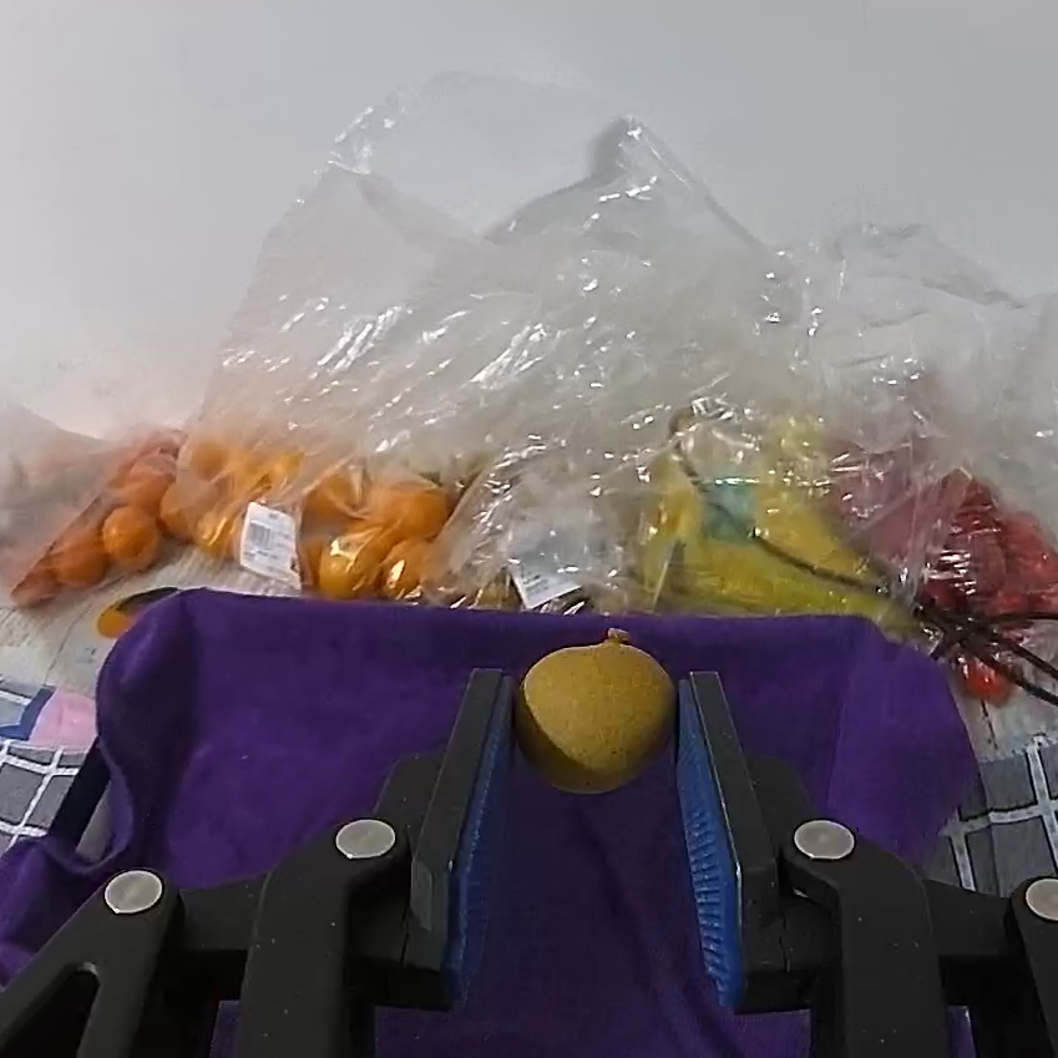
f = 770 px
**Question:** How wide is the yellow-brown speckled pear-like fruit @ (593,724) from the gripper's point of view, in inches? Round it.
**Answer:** 1in

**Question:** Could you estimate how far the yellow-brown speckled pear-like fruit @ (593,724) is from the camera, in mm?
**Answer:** 114mm

